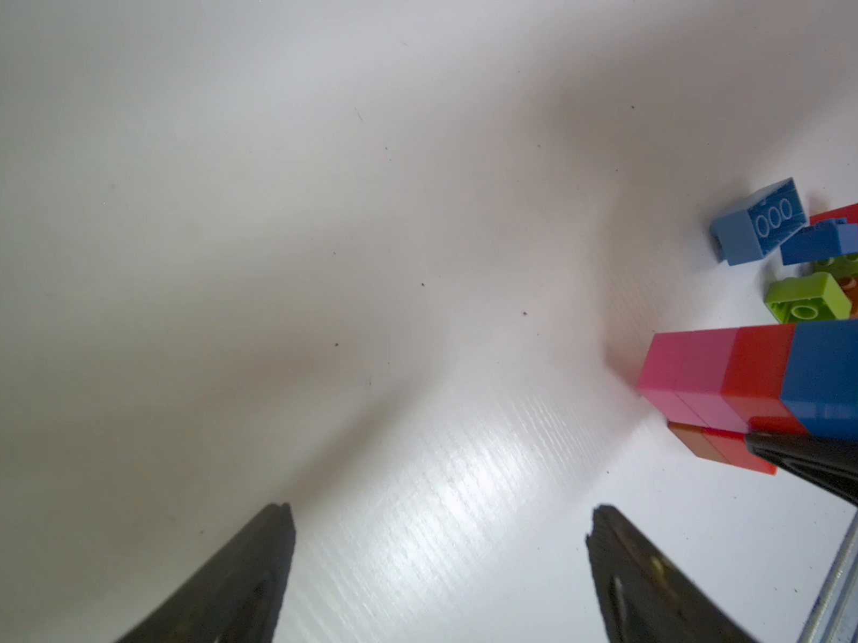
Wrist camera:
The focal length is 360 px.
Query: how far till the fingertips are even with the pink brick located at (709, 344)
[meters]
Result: 0.081 m
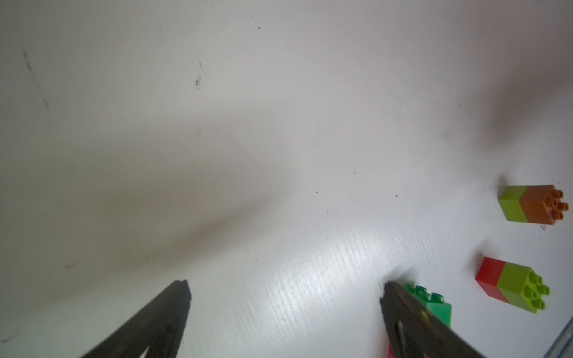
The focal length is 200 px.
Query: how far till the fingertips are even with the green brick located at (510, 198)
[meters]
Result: 0.148 m
